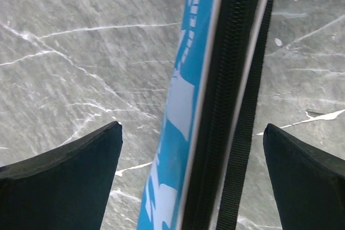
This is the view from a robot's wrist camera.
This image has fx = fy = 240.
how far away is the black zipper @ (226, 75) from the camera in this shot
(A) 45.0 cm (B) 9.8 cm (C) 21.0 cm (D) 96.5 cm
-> (B)
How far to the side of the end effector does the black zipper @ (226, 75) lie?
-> right by 1.6 cm
